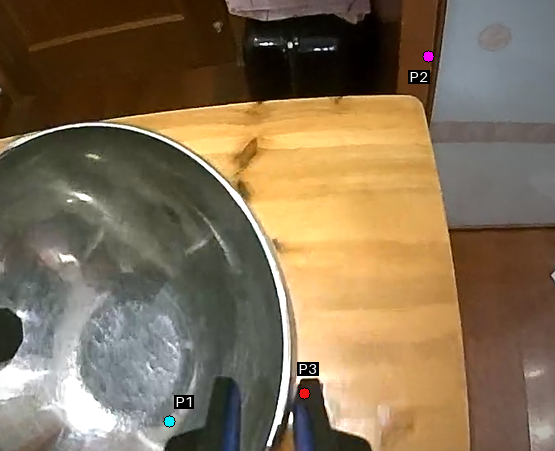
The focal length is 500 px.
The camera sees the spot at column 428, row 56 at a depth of 68 cm.
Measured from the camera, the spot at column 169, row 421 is 15 cm away.
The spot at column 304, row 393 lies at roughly 11 cm from the camera.
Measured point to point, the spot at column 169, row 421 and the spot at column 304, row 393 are 6 cm apart.
